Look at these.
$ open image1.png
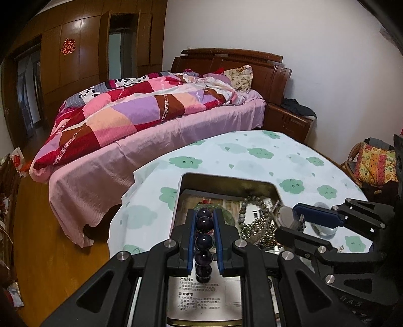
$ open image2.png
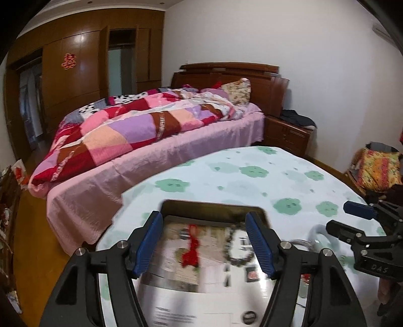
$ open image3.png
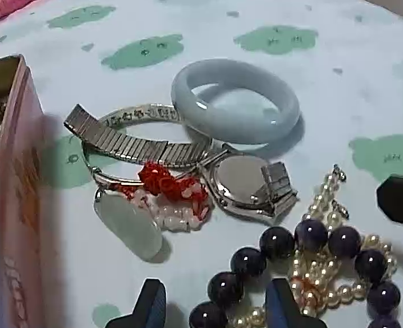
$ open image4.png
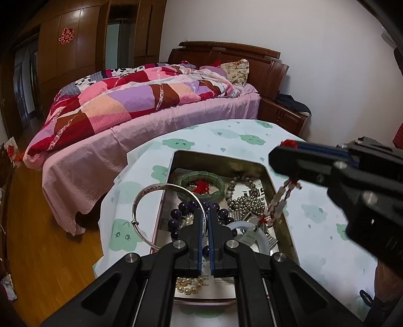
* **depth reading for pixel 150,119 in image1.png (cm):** 75
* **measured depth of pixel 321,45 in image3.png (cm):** 26
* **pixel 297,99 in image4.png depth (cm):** 144
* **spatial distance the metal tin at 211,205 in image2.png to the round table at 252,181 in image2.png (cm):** 15
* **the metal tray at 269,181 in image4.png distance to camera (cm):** 22
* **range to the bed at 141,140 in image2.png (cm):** 74
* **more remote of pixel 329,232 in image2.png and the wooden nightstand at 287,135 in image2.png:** wooden nightstand at 287,135 in image2.png
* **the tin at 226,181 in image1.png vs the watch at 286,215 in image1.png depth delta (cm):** 10
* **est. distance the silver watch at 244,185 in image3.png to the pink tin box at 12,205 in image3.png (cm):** 10
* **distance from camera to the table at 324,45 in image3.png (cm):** 26
